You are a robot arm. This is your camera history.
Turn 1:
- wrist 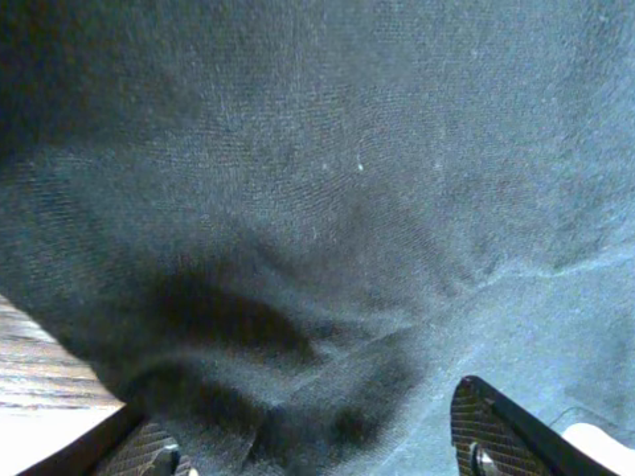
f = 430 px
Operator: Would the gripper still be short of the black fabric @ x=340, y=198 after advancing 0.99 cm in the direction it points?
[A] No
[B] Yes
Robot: B
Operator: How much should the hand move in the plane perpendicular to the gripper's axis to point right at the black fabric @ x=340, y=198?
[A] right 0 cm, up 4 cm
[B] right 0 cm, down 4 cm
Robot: A
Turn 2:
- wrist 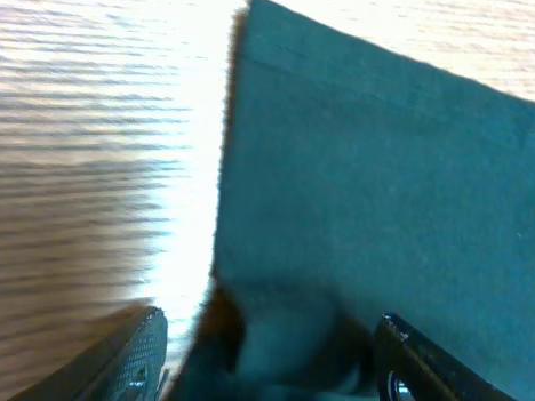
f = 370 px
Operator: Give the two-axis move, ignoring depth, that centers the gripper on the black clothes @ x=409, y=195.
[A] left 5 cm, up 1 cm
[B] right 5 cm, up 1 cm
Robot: B
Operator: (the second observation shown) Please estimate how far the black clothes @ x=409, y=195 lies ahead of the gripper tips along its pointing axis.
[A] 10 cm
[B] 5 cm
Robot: B
